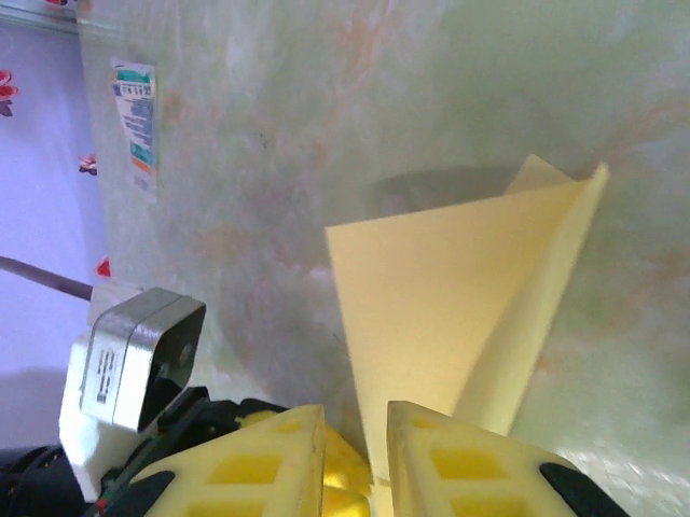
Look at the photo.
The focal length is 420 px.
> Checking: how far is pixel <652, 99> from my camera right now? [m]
0.095 m
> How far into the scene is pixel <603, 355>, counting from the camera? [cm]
10.9 cm
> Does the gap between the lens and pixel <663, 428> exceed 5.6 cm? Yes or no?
Yes
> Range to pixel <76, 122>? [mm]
681 mm
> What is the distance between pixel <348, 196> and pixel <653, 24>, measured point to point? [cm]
11.5 cm
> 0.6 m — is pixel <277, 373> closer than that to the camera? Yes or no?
Yes
